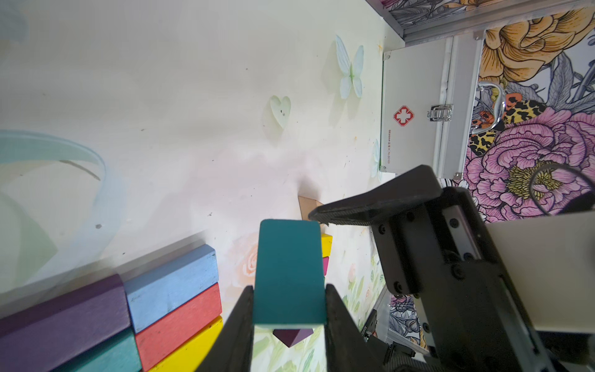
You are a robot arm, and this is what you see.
Query: Checking: how far is the teal block at pixel [290, 305] from my camera right now (metres)?
Result: That's 0.090 meters.
Query: How wide do my fingers need to spread to hold the teal block at pixel [290, 305] (metres)?
Result: Best guess: 0.032 meters.
